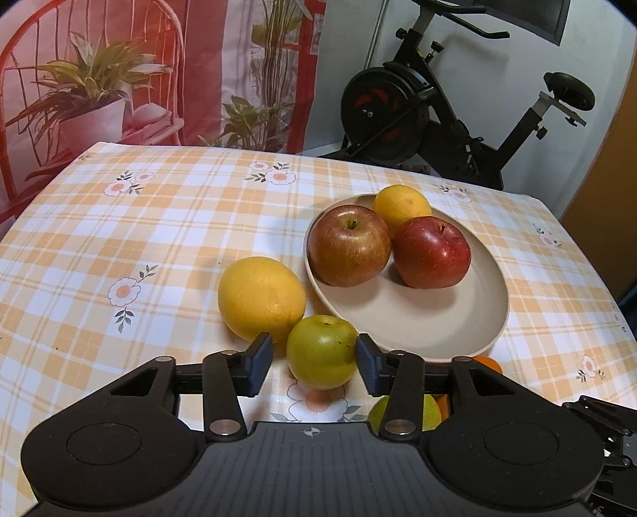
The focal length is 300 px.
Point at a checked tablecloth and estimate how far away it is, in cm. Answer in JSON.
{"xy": [159, 238], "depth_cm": 26.4}
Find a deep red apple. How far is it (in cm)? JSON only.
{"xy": [431, 252], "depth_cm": 21.6}
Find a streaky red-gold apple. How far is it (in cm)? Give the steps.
Location: (349, 245)
Edge pixels: (307, 256), (388, 234)
Apparent size = √((388 - 307)² + (256 - 234)²) = 84 px
Physical size ≈ 6.3 cm
Distance = focal length × physical size / apparent size = 300 × 6.3 / 84 = 22.5 cm
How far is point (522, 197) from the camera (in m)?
0.478
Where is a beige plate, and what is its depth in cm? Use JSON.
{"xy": [457, 334], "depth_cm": 22.7}
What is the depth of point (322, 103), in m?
1.343
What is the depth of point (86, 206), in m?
0.282
